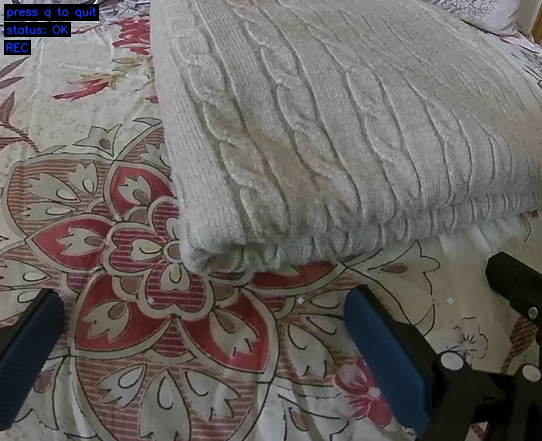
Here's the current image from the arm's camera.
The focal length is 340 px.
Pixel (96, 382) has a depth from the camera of 8.9 cm.
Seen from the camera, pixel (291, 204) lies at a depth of 10.1 cm.
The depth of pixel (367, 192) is 10.9 cm.
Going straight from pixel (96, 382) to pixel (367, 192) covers 10.8 cm.
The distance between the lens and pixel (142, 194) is 13.2 cm.
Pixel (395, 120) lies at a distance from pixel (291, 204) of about 5.4 cm.
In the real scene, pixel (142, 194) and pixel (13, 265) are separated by 6.3 cm, point to point.
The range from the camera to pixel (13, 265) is 10.5 cm.
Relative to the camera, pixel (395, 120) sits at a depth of 11.6 cm.
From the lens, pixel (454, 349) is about 11.3 cm away.
